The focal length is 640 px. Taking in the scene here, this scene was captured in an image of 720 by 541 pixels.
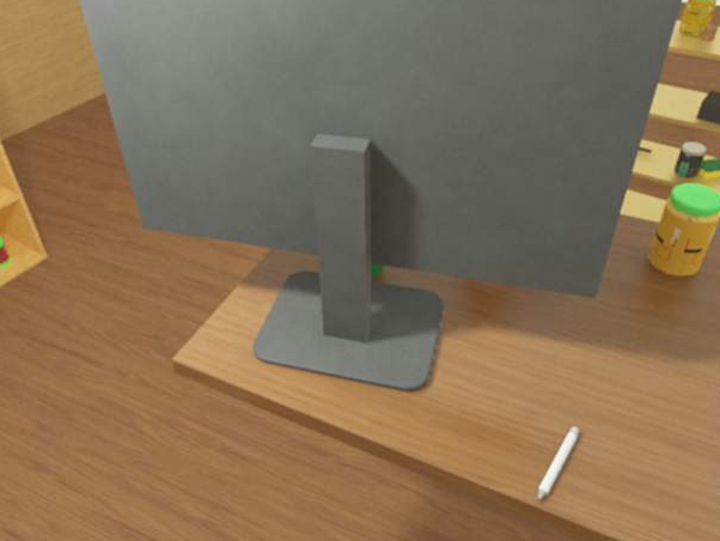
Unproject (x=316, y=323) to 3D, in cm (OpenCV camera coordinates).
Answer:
(-5.6, 6.8, 81.6)

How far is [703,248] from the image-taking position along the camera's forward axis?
0.86m

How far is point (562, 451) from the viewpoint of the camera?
677 mm

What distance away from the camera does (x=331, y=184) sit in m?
0.65

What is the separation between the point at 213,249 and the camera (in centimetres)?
244.8

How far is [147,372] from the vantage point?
6.504ft

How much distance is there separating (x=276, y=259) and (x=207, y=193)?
0.716ft

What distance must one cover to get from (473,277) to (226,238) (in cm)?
29.8

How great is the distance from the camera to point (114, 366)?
2.00 meters

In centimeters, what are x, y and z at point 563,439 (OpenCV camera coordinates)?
(21.5, 17.9, 69.7)

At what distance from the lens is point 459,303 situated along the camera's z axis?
0.86 meters

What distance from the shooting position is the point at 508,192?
63.4cm

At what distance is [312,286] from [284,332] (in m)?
0.09

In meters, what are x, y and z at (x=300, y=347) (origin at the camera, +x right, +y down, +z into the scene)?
(-0.073, 0.095, 0.785)

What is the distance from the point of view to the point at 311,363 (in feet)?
2.51

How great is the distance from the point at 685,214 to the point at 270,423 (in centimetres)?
131.3

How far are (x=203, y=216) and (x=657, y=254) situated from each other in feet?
1.99
